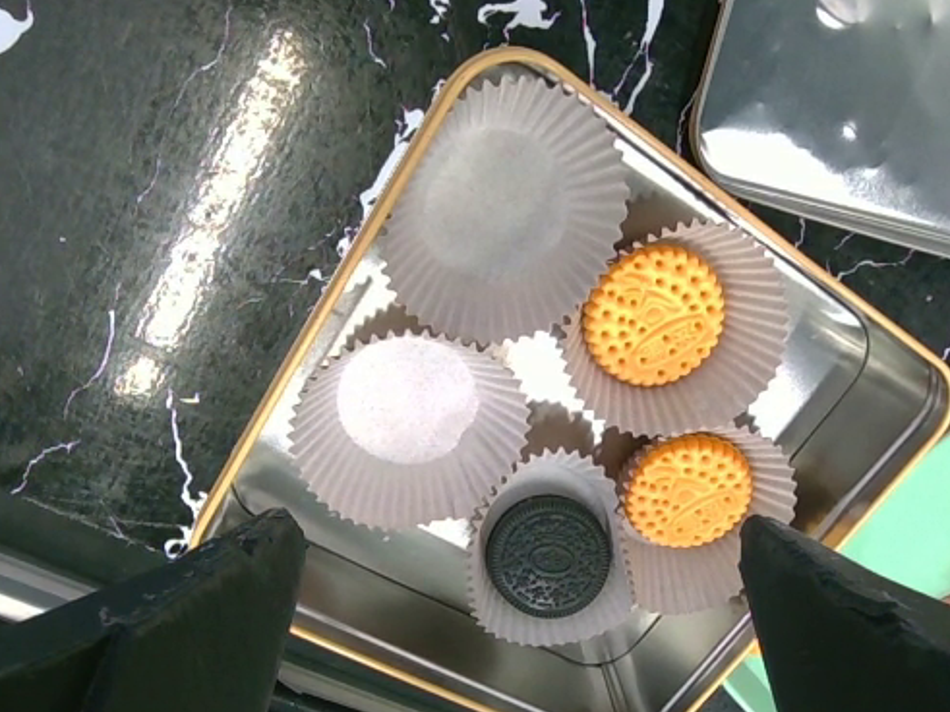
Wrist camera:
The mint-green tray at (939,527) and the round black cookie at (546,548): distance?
My estimate is 17.2 centimetres.
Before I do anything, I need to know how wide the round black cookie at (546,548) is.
Probably around 4.8 centimetres.
